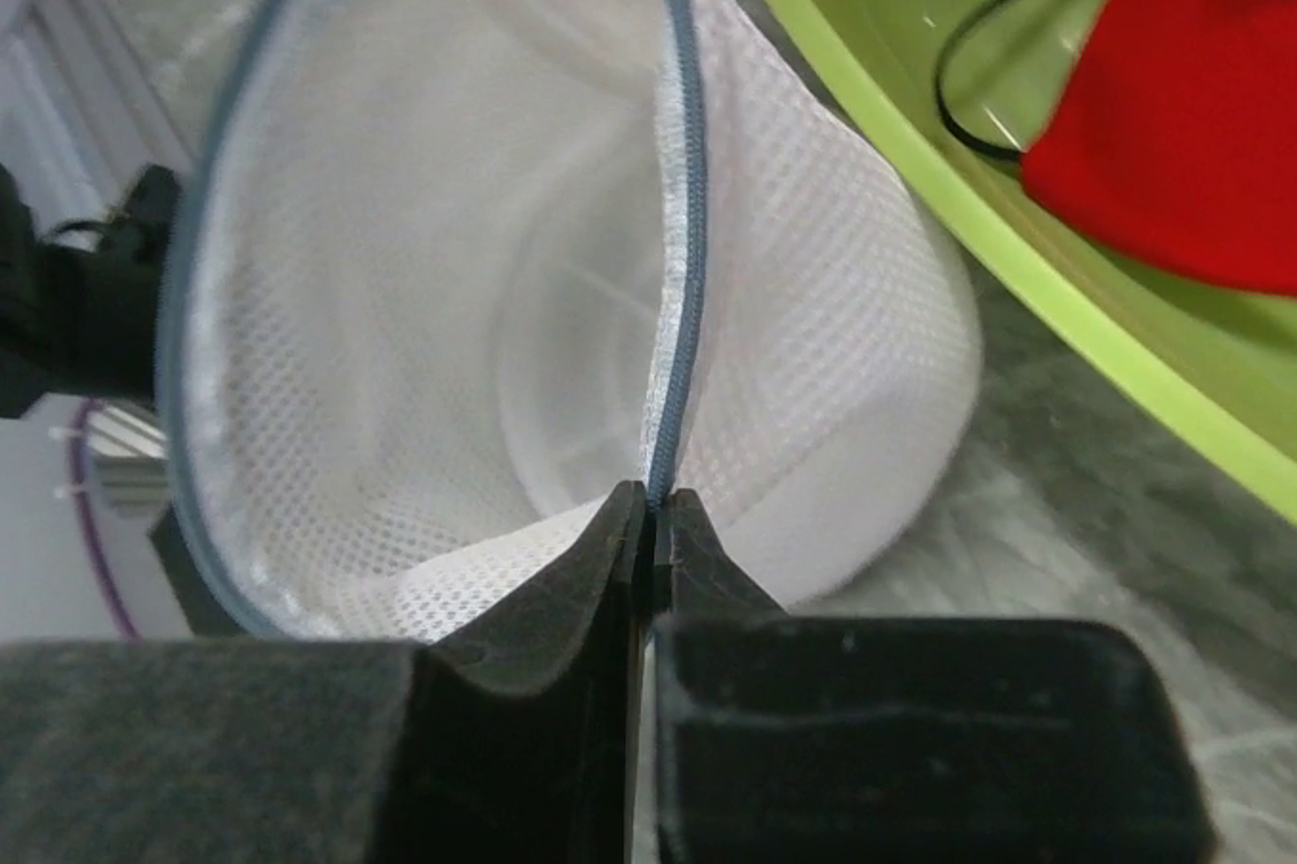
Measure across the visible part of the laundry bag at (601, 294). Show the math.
Physical size ~ 17.4 cm
Edge pixels: (164, 294), (969, 294)
Size in pixels = 969 - 164 = 805 px
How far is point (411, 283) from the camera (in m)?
0.212
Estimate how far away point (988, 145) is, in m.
0.232
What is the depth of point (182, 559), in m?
0.383
